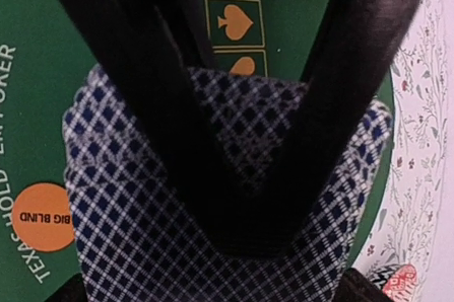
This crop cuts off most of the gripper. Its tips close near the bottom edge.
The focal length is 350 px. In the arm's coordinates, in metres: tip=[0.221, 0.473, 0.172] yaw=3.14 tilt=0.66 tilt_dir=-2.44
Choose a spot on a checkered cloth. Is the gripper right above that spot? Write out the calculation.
Checkered cloth: pixel (171, 300)
Where the gripper would land: (97, 187)
Gap right in the image ≈ -0.018 m, after correcting for the viewing angle (in raw pixels, the point is right of the landing spot)
Gap up in the image ≈ 0.009 m, after correcting for the viewing angle (in raw pixels, the point is below the landing spot)
Image right, in the arm's axes = (cos(yaw), sin(yaw)) = (cos(3.14), sin(3.14)) = (-1.000, 0.002)
Image up, in the arm's axes = (-sin(yaw), cos(yaw)) = (-0.002, -1.000)
Move = gap right × image right + gap up × image up = -0.018 × (-1.000, 0.002) + 0.009 × (-0.002, -1.000) = (0.018, -0.009) m
New position = tip + move = (0.221, 0.473) + (0.018, -0.009) = (0.239, 0.464) m
Distance to move = √(0.018² + (-0.009)²) = 0.02012 m
Lined up (within 0.02 m)? 0.02012 ≥ 0.02, so no
